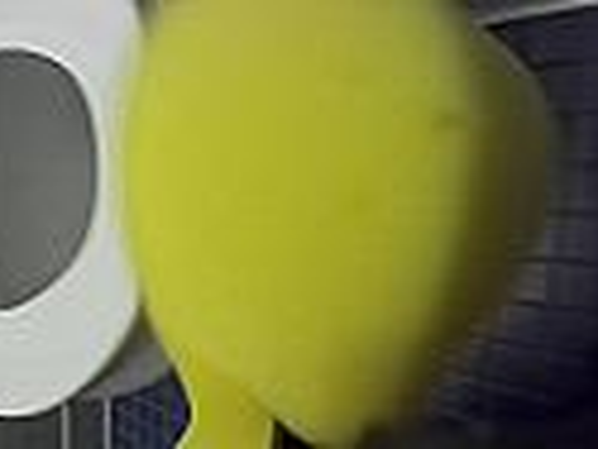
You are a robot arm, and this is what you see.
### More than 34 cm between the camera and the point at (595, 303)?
Yes.

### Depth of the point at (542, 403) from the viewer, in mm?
About 500 mm.

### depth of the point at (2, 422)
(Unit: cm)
About 78.7 cm.

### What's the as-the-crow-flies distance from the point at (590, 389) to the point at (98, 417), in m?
About 0.994 m.

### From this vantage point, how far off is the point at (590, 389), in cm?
About 47.8 cm.

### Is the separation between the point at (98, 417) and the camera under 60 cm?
No.

